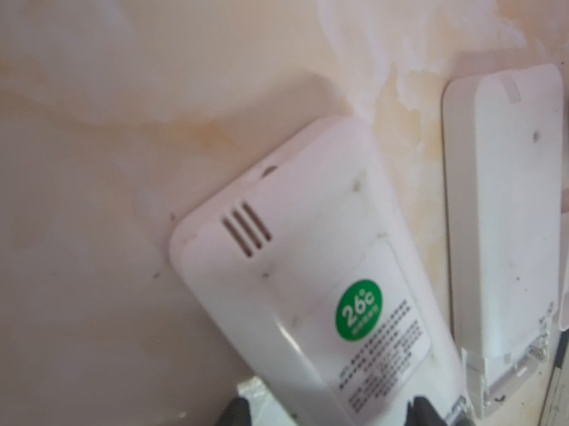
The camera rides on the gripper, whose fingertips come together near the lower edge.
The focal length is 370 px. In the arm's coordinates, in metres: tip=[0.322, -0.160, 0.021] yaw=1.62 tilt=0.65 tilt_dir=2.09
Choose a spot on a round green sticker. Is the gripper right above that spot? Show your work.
Round green sticker: pixel (359, 311)
Going straight down, the gripper lands at: (323, 421)
Gap right in the picture ≈ 0.008 m
Gap up in the picture ≈ 0.028 m
Picture right, in the arm's axes = (cos(yaw), sin(yaw)) = (cos(1.62), sin(1.62)) = (-0.049, 0.999)
Picture up, in the arm's axes = (-sin(yaw), cos(yaw)) = (-0.999, -0.049)
Move = gap right × picture right + gap up × picture up = 0.008 × (-0.049, 0.999) + 0.028 × (-0.999, -0.049) = (-0.028, 0.007) m
Goal = tip + move = (0.322, -0.160) + (-0.028, 0.007) = (0.294, -0.153) m
Distance to move = √((-0.028)² + 0.007²) = 0.029 m
Lined up (within 0.02 m)? 0.029 ≥ 0.02, so no
